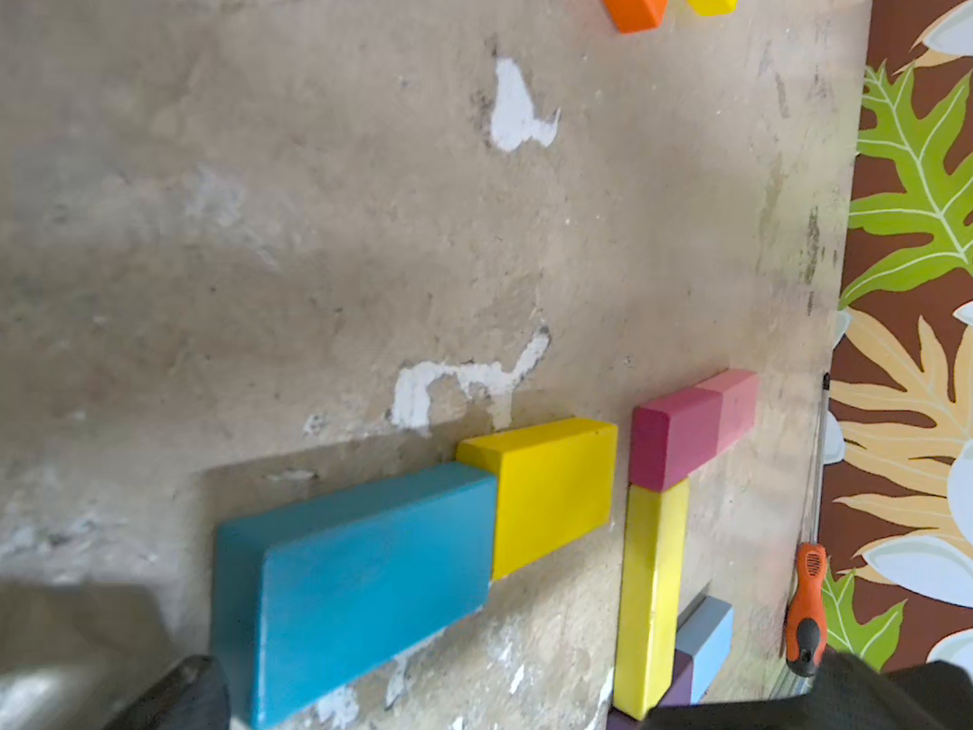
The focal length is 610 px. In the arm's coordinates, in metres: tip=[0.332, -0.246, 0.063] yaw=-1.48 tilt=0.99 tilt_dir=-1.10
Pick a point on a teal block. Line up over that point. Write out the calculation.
Teal block: pixel (351, 573)
Going straight down, the gripper lands at: (375, 613)
Error right in the picture ≈ -0.005 m
Error up in the picture ≈ 0.011 m
Picture right, in the arm's axes = (cos(yaw), sin(yaw)) = (cos(-1.48), sin(-1.48)) = (0.091, -0.996)
Picture up, in the arm's axes = (-sin(yaw), cos(yaw)) = (0.996, 0.091)
Move = error right · picture right + error up · picture up = -0.005 · (0.091, -0.996) + 0.011 · (0.996, 0.091) = (0.011, 0.006) m
New position = tip + move = (0.332, -0.246) + (0.011, 0.006) = (0.343, -0.240) m
Length of the move = √(0.011² + 0.006²) = 0.013 m
Lined up to begin with (within 0.02 m)? 0.013 < 0.02, so yes
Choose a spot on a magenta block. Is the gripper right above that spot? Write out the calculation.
Magenta block: pixel (676, 426)
Going straight down, the gripper lands at: (375, 613)
Error right in the picture ≈ 0.146 m
Error up in the picture ≈ 0.001 m
Picture right, in the arm's axes = (cos(yaw), sin(yaw)) = (cos(-1.48), sin(-1.48)) = (0.091, -0.996)
Picture up, in the arm's axes = (-sin(yaw), cos(yaw)) = (0.996, 0.091)
Move = error right · picture right + error up · picture up = 0.146 · (0.091, -0.996) + 0.001 · (0.996, 0.091) = (0.014, -0.145) m
New position = tip + move = (0.332, -0.246) + (0.014, -0.145) = (0.346, -0.391) m
Length of the move = √(0.014² + (-0.145)²) = 0.146 m
Lined up (within 0.02 m)? 0.146 ≥ 0.02, so no
